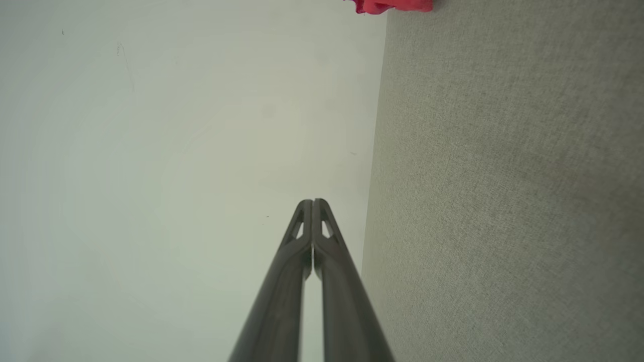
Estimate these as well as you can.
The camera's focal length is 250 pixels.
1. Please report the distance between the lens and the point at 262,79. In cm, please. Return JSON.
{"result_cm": 44.0}
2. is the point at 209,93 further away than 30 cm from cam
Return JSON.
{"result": true}
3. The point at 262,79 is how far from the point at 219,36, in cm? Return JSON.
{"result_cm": 9.8}
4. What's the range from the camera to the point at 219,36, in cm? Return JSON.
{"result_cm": 41.6}
